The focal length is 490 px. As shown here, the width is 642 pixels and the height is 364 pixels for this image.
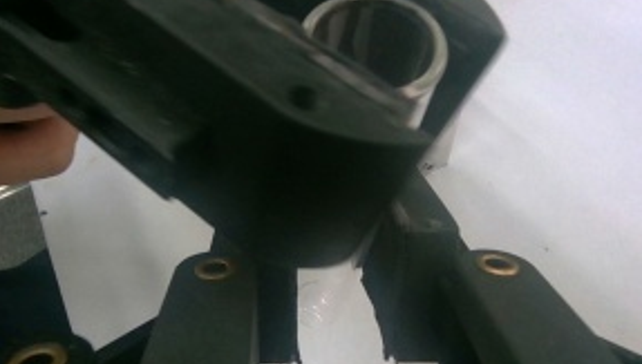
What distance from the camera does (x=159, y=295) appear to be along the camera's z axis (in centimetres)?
22.9

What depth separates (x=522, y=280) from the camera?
0.272 ft

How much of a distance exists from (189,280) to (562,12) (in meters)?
0.36

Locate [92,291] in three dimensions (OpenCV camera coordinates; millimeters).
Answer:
(-113, 54, 233)

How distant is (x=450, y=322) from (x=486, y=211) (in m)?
0.17

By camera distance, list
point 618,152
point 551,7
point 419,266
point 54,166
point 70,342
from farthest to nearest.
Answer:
point 551,7
point 618,152
point 54,166
point 419,266
point 70,342

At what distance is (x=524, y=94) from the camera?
30.4cm

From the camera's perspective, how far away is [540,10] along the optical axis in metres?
0.36

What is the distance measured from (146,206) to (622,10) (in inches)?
13.57

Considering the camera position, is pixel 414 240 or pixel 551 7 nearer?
pixel 414 240

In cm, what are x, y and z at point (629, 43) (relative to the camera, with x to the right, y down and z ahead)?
(19.9, -9.0, 32.8)

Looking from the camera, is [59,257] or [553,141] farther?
[553,141]

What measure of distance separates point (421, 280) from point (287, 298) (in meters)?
0.03

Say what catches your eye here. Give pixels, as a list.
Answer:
- tube (374, 36)

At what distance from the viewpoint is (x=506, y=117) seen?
292mm

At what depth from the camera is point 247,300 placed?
75 mm

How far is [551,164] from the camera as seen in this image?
26.8cm

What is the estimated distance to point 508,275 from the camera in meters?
0.08
